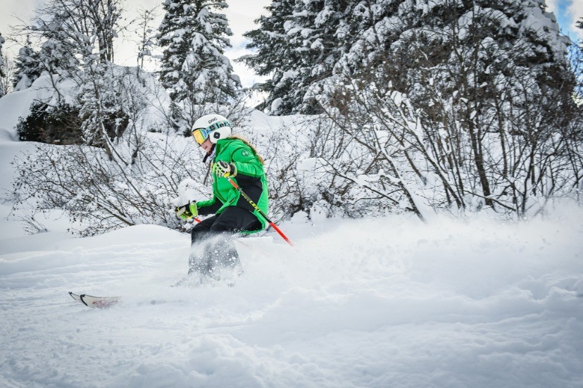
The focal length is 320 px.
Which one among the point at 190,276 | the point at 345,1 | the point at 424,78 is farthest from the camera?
the point at 345,1

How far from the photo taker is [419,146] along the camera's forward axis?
18.0ft

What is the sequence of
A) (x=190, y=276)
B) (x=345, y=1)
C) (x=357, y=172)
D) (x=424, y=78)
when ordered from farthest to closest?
(x=345, y=1)
(x=357, y=172)
(x=424, y=78)
(x=190, y=276)

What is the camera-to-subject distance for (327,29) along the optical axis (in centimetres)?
1795

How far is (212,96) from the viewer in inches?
372

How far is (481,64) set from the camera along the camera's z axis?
5.46m

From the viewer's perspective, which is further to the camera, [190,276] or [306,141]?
[306,141]

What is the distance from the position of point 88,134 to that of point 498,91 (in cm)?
998

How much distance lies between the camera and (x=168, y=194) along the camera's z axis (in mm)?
7277

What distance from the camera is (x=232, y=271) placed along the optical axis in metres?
3.42

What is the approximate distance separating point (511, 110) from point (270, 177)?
4720mm

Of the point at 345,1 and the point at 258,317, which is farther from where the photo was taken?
the point at 345,1

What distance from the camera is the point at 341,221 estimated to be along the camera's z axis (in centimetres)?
701

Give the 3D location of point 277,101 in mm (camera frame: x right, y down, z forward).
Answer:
(-906, -6083, 21375)

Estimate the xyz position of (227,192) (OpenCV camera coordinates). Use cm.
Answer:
(-76, -2, 387)

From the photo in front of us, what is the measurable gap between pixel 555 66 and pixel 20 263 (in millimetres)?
8495

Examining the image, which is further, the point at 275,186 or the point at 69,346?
the point at 275,186

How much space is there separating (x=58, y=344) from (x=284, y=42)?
71.6 ft

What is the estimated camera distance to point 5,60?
31.6 m

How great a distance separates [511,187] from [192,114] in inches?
280

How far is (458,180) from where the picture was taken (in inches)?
225

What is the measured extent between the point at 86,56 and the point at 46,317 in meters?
10.2

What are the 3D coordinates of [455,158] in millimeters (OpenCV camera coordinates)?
(2525, -543, 5000)
